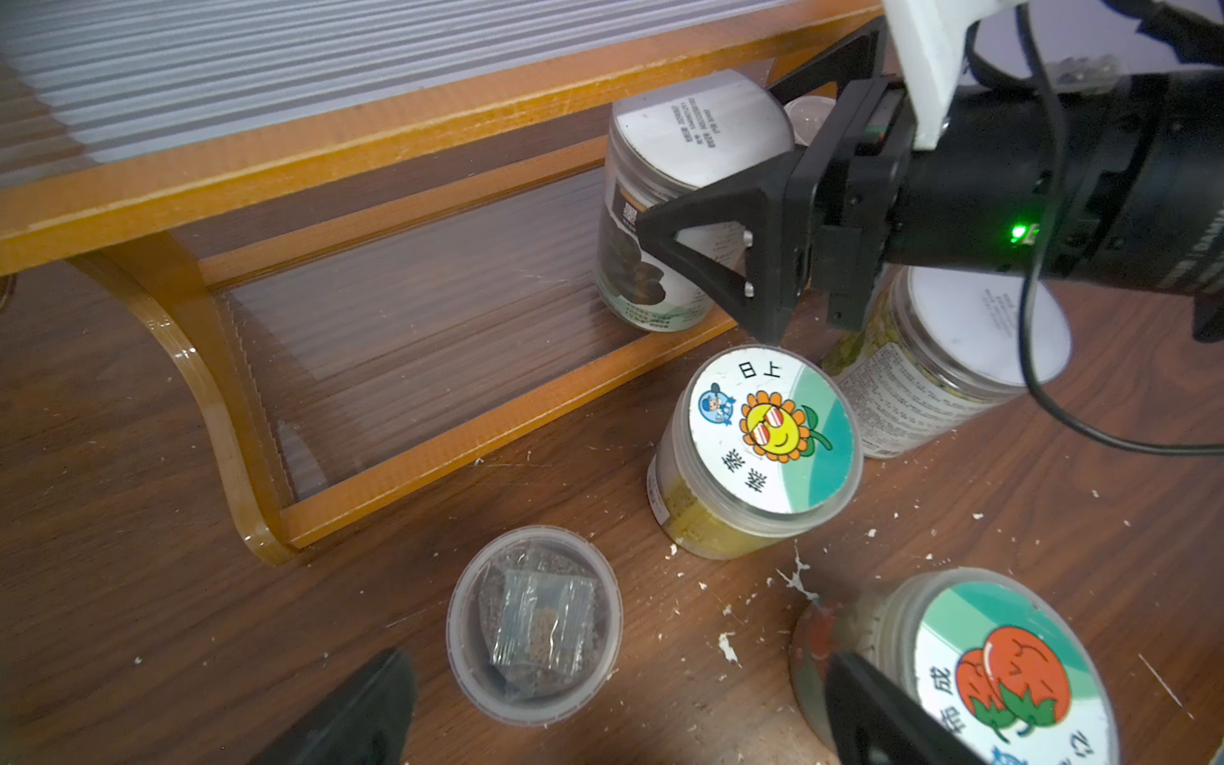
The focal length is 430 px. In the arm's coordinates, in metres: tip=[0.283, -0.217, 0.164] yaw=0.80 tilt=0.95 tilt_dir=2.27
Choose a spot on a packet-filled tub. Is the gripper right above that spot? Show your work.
Packet-filled tub: pixel (533, 616)
Spot straight below the gripper: (583, 653)
Gap right in the image ≈ -0.021 m
Gap up in the image ≈ 0.013 m
Image right, in the arm's axes = (cos(yaw), sin(yaw)) = (cos(0.80), sin(0.80)) = (0.697, 0.717)
Image up, in the arm's axes = (-sin(yaw), cos(yaw)) = (-0.717, 0.697)
Move = gap right × image right + gap up × image up = -0.021 × (0.697, 0.717) + 0.013 × (-0.717, 0.697) = (-0.024, -0.006) m
Target = tip + move = (0.283, -0.217) + (-0.024, -0.006) = (0.259, -0.223) m
Length of the move = √((-0.024)² + (-0.006)²) = 0.025 m
Lined up (within 0.02 m)? 0.025 ≥ 0.02, so no
